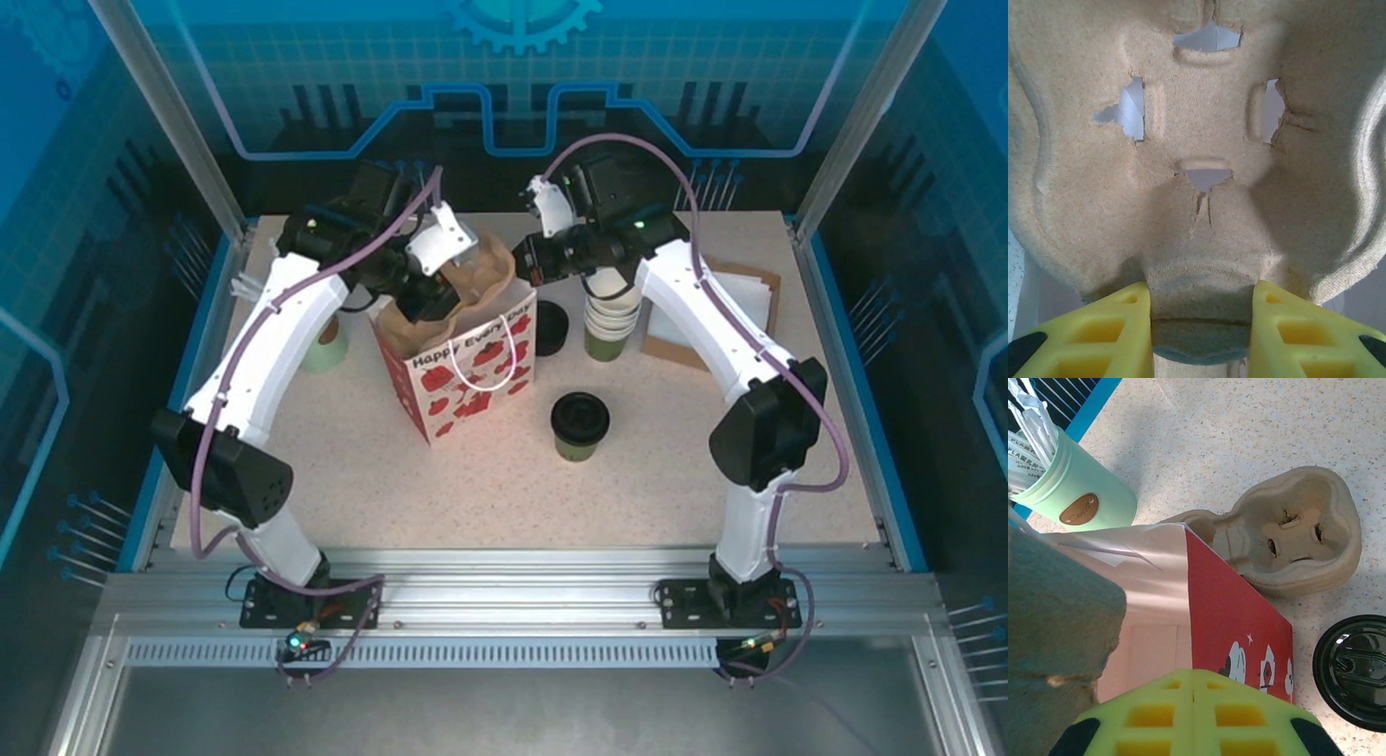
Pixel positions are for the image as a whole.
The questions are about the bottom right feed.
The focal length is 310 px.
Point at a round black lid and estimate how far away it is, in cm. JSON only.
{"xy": [1376, 670], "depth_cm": 25.5}
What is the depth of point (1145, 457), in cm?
50.1
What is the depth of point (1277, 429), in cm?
41.1
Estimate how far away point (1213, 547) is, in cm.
28.7
